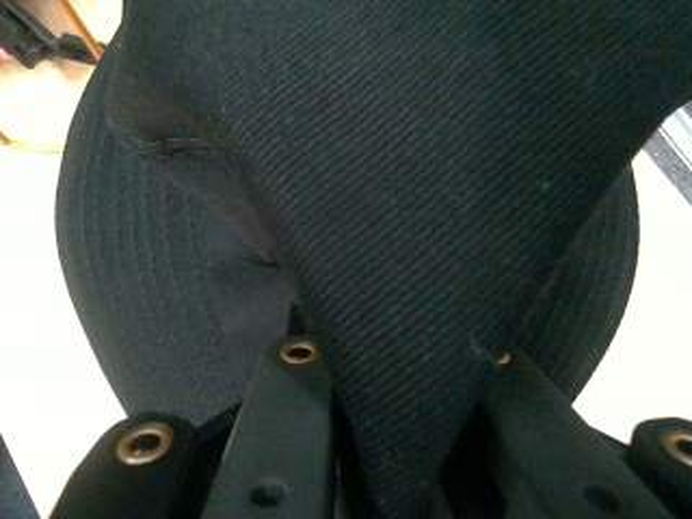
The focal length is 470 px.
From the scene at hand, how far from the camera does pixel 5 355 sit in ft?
1.216

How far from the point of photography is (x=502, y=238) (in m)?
0.062

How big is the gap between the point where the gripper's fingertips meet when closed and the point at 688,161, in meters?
1.141

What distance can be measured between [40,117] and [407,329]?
1.571 feet

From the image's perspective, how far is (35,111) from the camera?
0.417 m

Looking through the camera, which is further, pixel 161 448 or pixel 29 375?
pixel 29 375

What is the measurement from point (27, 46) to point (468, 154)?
44.7 centimetres

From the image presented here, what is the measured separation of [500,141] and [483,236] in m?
0.012

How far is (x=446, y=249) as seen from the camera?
6.2 cm

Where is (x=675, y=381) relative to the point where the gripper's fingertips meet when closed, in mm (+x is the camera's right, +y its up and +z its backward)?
(273, -96, -294)

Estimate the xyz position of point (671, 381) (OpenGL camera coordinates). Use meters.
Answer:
(0.272, -0.102, -0.407)

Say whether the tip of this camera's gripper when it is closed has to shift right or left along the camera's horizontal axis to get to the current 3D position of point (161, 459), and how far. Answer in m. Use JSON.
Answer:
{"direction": "left", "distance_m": 0.025}

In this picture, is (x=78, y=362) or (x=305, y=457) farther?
(x=78, y=362)

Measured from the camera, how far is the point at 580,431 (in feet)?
0.208

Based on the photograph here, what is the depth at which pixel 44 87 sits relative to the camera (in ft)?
1.387

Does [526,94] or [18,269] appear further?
[18,269]

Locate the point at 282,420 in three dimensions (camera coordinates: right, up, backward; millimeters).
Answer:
(-9, -22, -64)

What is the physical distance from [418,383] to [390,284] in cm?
1.4

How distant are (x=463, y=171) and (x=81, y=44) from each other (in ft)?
1.506

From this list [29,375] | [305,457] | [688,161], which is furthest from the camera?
[688,161]

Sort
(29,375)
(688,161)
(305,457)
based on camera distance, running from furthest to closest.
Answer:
1. (688,161)
2. (29,375)
3. (305,457)

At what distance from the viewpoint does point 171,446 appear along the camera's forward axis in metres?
0.059

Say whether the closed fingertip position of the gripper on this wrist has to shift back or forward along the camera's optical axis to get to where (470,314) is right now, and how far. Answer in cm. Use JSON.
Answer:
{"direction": "back", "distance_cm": 5.0}

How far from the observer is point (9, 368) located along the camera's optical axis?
0.369 metres

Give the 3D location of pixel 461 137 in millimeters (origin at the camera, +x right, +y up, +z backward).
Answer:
(15, 16, -63)

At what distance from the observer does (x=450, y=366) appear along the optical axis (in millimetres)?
63

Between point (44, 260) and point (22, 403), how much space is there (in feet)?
0.389
